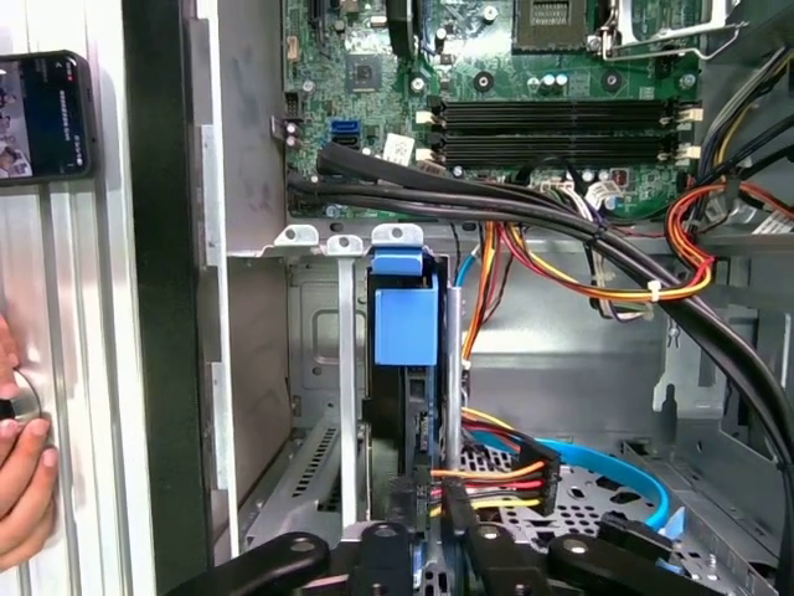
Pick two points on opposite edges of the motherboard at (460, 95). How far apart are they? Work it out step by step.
True size: about 23.1 cm
Endpoints: (284, 81), (680, 114)
Size in pixels = sqrt((680 - 284)^2 + (114 - 81)^2) = 397 px
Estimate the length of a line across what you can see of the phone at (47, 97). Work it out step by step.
True size: about 8.0 cm
Endpoints: (47, 52), (47, 181)
Size in pixels = 181 - 52 = 129 px
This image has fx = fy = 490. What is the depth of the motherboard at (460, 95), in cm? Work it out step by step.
Distance = focal length * true size / size in pixels = 490 * 23.1 / 397 = 28.5 cm
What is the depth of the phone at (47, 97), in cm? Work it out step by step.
Distance = focal length * true size / size in pixels = 490 * 8.0 / 129 = 30.4 cm
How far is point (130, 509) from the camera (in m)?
0.354
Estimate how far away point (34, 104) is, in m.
0.312
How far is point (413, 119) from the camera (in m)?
0.294
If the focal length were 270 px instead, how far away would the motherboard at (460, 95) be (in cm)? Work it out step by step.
Distance = focal length * true size / size in pixels = 270 * 23.1 / 397 = 15.7 cm
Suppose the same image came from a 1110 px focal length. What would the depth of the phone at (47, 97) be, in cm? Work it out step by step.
Distance = focal length * true size / size in pixels = 1110 * 8.0 / 129 = 68.8 cm
